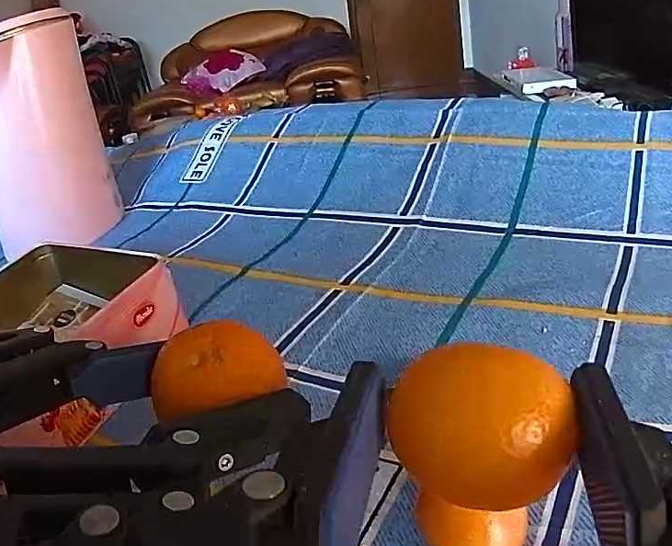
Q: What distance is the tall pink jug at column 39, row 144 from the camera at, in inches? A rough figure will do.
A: 18 inches
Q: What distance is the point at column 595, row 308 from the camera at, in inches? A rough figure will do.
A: 10 inches
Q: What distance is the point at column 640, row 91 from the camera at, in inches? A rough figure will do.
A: 59 inches
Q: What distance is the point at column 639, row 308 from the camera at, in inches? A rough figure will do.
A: 10 inches
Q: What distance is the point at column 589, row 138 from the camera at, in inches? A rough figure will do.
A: 14 inches
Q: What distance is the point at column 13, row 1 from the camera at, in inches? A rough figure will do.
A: 138 inches
